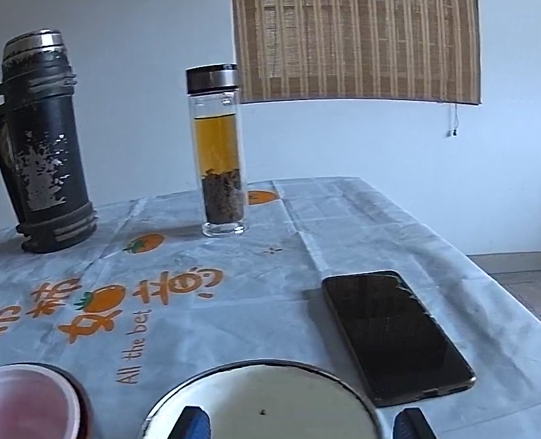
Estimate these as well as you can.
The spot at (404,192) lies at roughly 1.94 metres from the camera.
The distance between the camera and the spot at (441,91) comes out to 1.80 metres.
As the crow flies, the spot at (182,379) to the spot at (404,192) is 1.85 metres.
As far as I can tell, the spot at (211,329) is 0.32 metres from the camera.
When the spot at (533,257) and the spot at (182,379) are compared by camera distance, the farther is the spot at (533,257).
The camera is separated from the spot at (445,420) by 0.20 metres.
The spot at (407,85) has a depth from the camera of 1.80 metres.
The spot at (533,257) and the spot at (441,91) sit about 1.14 metres from each other.
